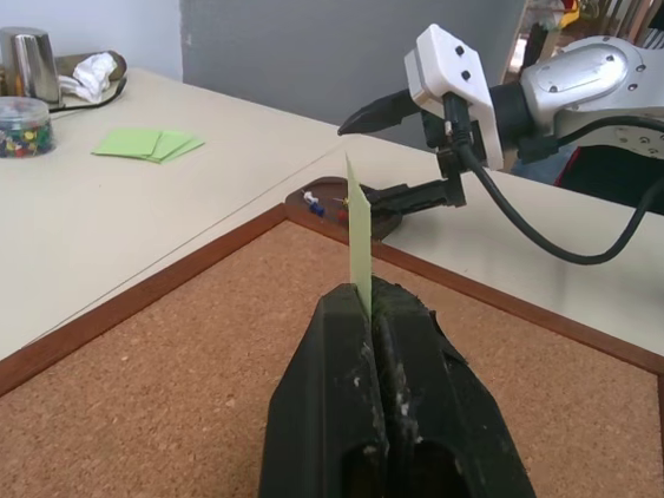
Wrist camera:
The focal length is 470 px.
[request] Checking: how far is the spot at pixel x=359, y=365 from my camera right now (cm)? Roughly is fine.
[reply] 7 centimeters, roughly.
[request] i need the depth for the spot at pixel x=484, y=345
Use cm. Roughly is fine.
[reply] The depth is 26 centimeters.
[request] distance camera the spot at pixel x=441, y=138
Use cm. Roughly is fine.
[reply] Looks like 31 centimeters.
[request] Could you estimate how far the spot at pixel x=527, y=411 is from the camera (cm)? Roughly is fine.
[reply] Looks like 23 centimeters.
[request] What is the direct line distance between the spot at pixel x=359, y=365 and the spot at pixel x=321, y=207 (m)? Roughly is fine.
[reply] Looks like 0.34 meters.
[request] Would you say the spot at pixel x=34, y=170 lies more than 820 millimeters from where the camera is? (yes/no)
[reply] No.
